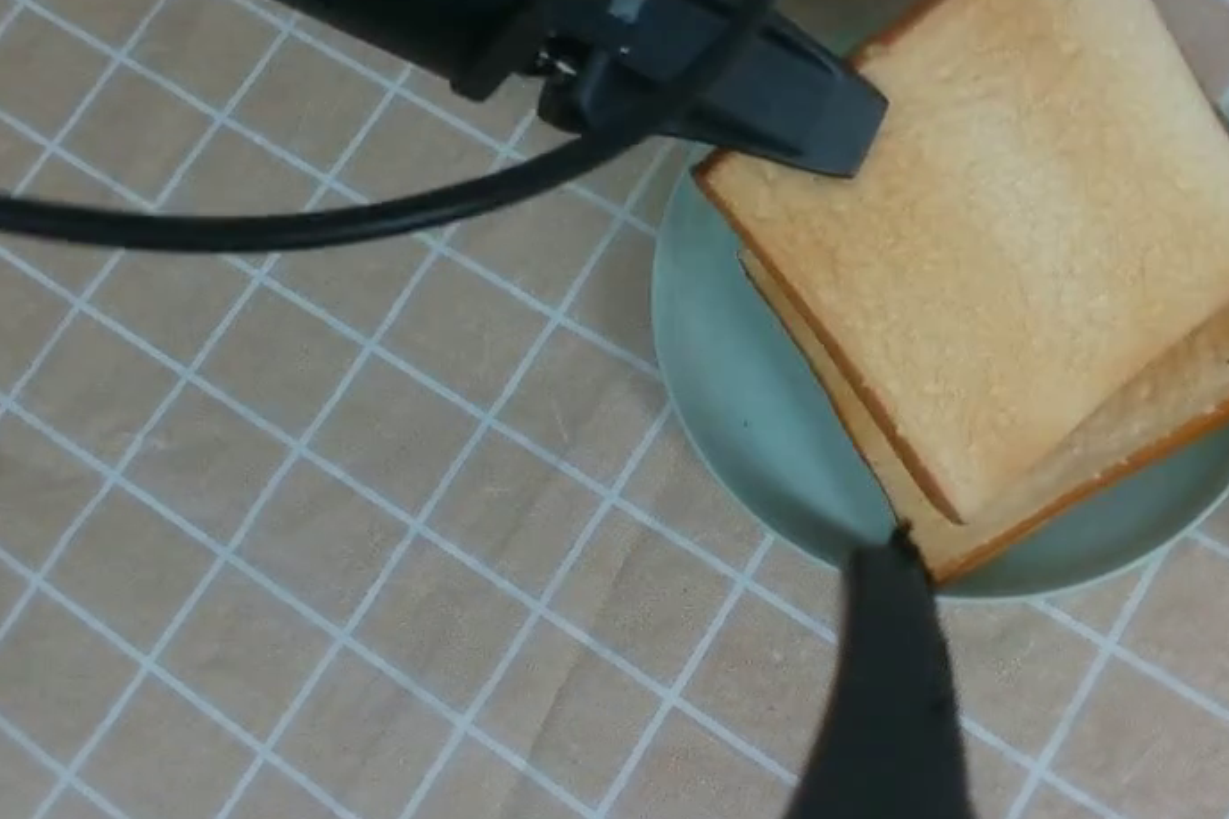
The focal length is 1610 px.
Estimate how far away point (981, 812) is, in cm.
44.6
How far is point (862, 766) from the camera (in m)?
0.087
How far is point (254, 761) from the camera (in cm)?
48.7
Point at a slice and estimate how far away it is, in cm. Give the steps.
Location: (1049, 229)
Edge pixels: (828, 350), (1181, 58)
Size in pixels = sqrt((1181 - 828)^2 + (350 - 58)^2) = 458 px
True size: about 12.4 cm
Depth = focal length * true size / size in pixels = 1610 * 12.4 / 458 = 43.6 cm
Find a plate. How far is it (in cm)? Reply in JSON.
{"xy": [741, 384], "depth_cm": 49.3}
